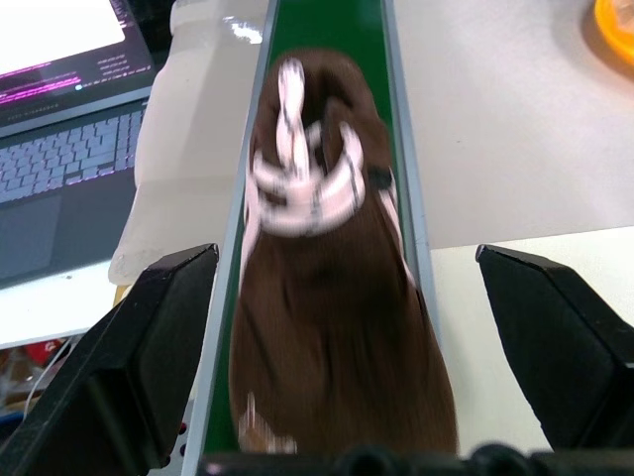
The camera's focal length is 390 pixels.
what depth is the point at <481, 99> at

Roughly 287 millimetres from the viewpoint.

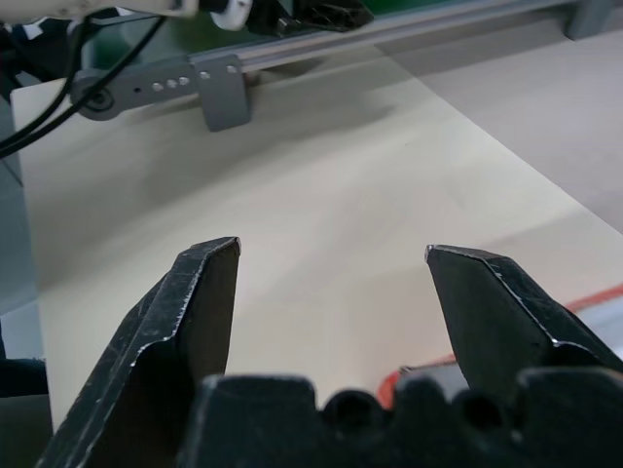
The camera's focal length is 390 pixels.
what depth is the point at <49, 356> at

Roughly 220 millimetres from the viewpoint.

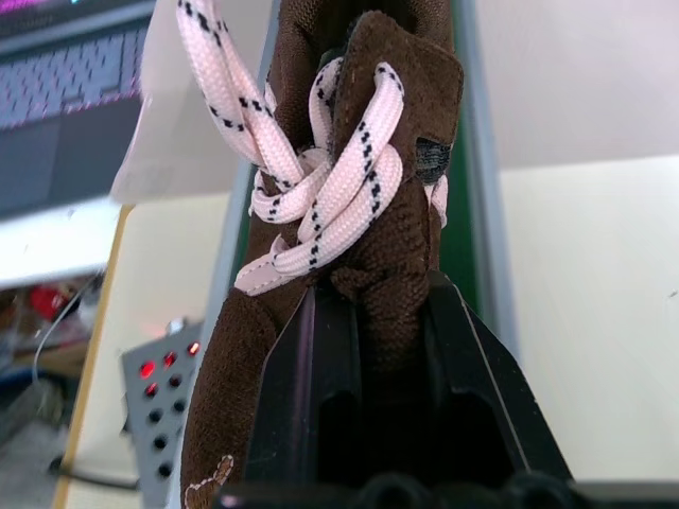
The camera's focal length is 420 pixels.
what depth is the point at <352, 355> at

Roughly 62 millimetres from the viewpoint.

